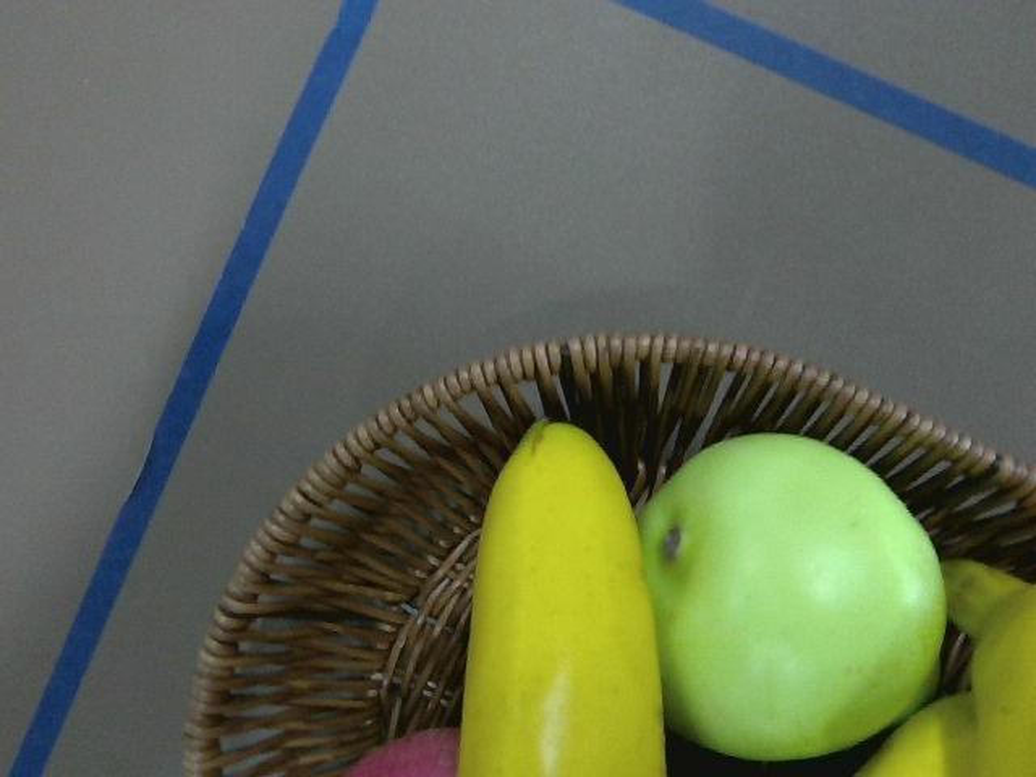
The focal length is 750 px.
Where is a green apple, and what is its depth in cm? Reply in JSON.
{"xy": [793, 570], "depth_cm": 15.1}
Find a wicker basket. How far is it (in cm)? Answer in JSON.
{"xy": [332, 656], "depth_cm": 21.0}
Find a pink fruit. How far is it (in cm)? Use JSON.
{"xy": [426, 753], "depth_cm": 16.6}
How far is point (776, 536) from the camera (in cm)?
15.4
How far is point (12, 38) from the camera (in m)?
0.233
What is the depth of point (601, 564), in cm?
15.7
